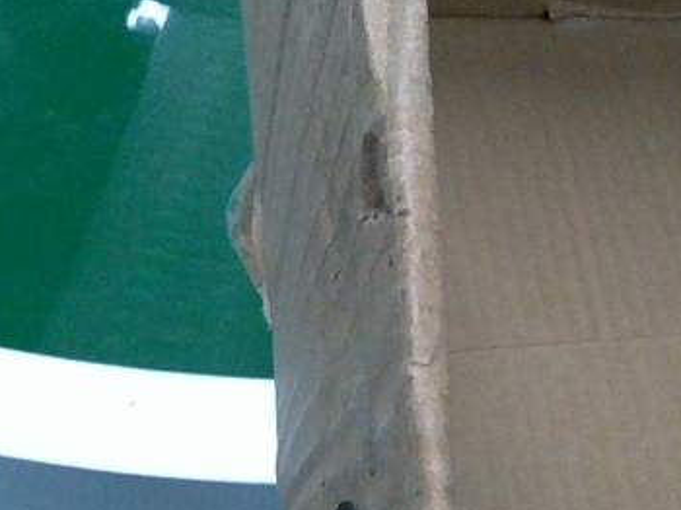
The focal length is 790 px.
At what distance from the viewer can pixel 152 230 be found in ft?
1.809

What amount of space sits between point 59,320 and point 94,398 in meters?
0.134

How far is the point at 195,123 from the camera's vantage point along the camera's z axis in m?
0.650

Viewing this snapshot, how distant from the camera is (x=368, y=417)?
0.082 meters

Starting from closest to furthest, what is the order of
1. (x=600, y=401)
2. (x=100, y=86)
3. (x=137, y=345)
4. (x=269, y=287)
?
(x=269, y=287) → (x=600, y=401) → (x=137, y=345) → (x=100, y=86)

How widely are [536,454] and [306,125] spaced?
0.607 ft

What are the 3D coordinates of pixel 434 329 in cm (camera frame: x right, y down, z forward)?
(0.9, 0.7, 7.2)

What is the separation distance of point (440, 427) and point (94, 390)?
0.330 m

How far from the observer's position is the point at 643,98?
14.08 inches

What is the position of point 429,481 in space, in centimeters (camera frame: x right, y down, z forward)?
(0.8, 2.0, 6.8)

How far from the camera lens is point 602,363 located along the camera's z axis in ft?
0.940

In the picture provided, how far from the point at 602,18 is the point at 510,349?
175 millimetres

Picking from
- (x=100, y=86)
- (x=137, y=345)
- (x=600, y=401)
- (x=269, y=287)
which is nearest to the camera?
(x=269, y=287)

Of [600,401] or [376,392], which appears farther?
[600,401]

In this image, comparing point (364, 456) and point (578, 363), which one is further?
point (578, 363)

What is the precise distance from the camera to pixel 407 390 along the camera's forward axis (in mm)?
71

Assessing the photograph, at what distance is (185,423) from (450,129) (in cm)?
17.4

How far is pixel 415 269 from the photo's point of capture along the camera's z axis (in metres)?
0.071

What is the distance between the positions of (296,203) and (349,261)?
0.044 metres

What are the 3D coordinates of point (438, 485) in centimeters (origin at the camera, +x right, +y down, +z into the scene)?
(0.9, 2.0, 6.8)

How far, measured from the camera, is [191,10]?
789 mm

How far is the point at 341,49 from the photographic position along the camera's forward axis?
0.312ft

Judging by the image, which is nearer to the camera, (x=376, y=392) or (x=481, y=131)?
(x=376, y=392)
